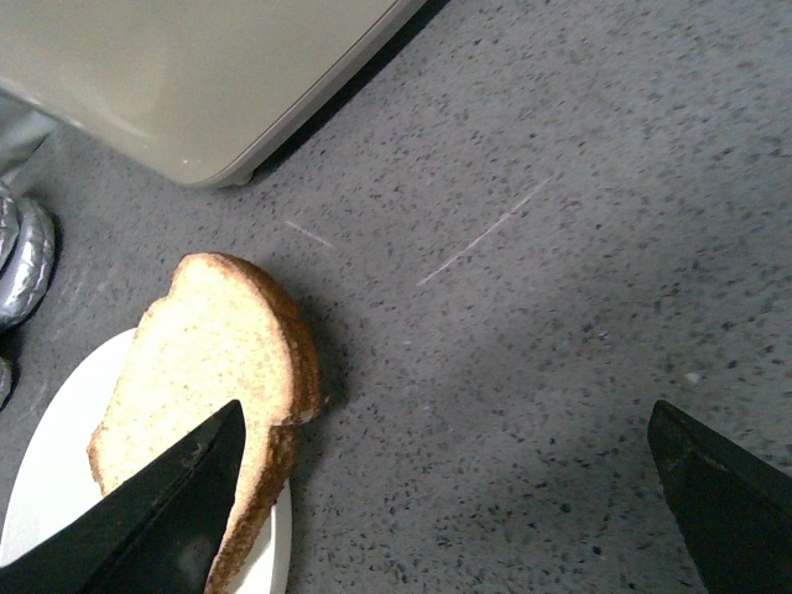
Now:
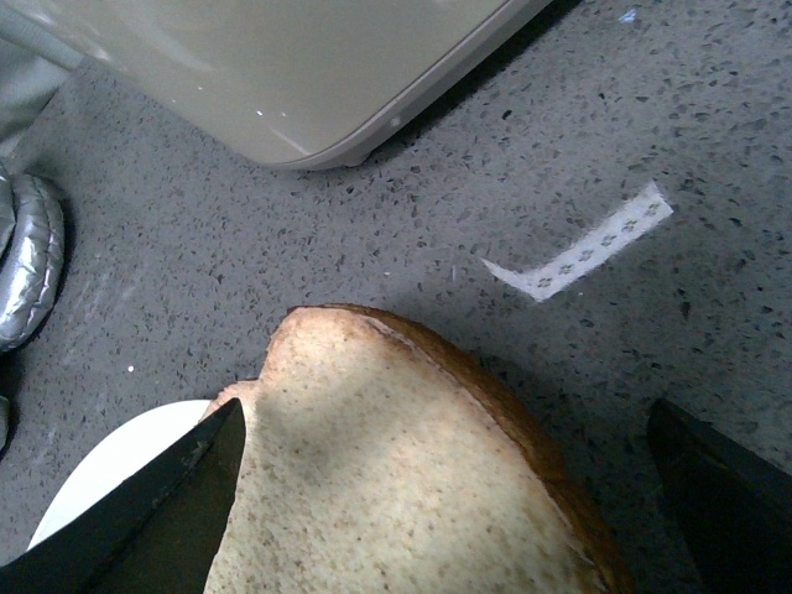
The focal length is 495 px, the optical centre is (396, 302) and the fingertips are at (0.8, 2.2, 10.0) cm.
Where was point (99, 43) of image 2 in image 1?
[74, 118]
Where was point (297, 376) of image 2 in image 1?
[186, 291]
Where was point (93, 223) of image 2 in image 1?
[76, 231]
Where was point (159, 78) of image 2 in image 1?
[116, 142]
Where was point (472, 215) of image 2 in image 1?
[301, 211]
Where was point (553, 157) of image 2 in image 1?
[342, 176]
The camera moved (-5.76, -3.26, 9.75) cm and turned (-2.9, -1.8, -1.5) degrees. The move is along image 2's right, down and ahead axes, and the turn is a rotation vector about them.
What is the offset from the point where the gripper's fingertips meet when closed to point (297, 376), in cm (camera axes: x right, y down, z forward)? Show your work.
Same point in image 1: (186, 291)
Lens distortion: small
Without the rotation = (186, 291) rotated by (2.9, 1.8, 1.5) degrees = (204, 261)
Disparity in y = 261 - 376 = -115 px
Pixels from centre = 261 - 302 = -41 px
Depth = (focal length * move down - pixels from centre * move ahead) / disparity = (495 * (-3.26) - (-41) * 9.75) / (-115) = (-1613.7 - (-399.75)) / (-115) = -1213.95 / (-115) = 10.6 cm
Right of the camera = (x - centre x) * depth / focal length = (297 - 396) * 10.6 / 495 = -2.1 cm
Down from the camera = (y - centre y) * depth / focal length = (376 - 302) * 10.6 / 495 = 1.6 cm
Offset = (right, down, depth) - fingertips = (-2.1, 1.6, 10.6) - (0.8, 2.2, 10.0) = (-2.9, -0.6, 0.6) cm
Is that point where the fingertips would close? maybe
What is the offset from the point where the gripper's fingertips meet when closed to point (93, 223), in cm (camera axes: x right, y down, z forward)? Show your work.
Same point in image 1: (76, 231)
Lens distortion: small
Without the rotation = (76, 231) rotated by (2.9, 1.8, 1.5) degrees = (97, 199)
Disparity in y = 199 - 223 = -24 px
Pixels from centre = 199 - 302 = -103 px
Depth = (focal length * move down - pixels from centre * move ahead) / disparity = (495 * (-3.26) - (-103) * 9.75) / (-24) = (-1613.7 - (-1004.25)) / (-24) = -609.45 / (-24) = 25.4 cm
Right of the camera ≈ -15.8 cm
Down from the camera ≈ -4.1 cm
Offset = (right, down, depth) - fingertips = (-15.8, -4.1, 25.4) - (0.8, 2.2, 10.0) = (-16.6, -6.3, 15.4) cm
Is that point where the fingertips would close? no
